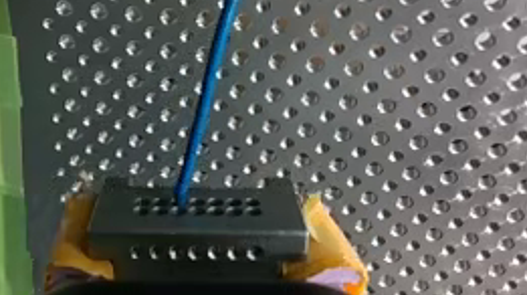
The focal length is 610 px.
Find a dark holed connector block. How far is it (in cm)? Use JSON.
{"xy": [229, 237], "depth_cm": 11.4}
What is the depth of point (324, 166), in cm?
35.2
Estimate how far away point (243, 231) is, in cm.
11.4
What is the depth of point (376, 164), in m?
0.348
